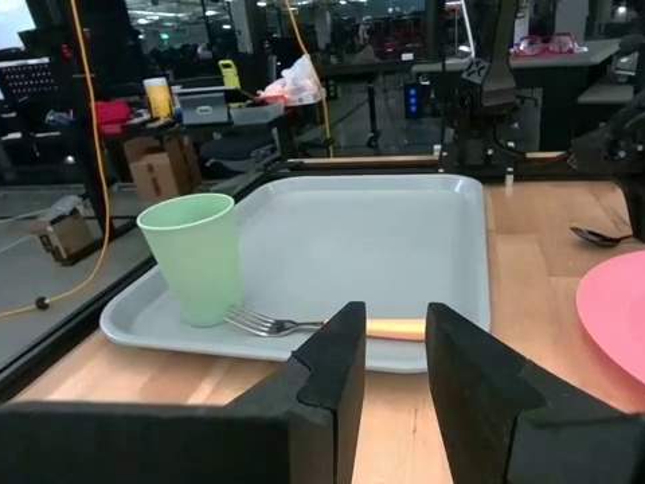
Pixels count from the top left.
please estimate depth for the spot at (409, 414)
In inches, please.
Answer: about 12.2 inches
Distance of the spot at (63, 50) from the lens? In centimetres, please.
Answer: about 206.8 centimetres
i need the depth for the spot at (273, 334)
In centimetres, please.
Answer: about 42.5 centimetres
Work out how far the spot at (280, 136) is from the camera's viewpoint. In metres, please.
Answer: about 2.320 metres
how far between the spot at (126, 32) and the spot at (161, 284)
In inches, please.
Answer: about 140.9 inches
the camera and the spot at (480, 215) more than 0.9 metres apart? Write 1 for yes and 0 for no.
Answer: 0
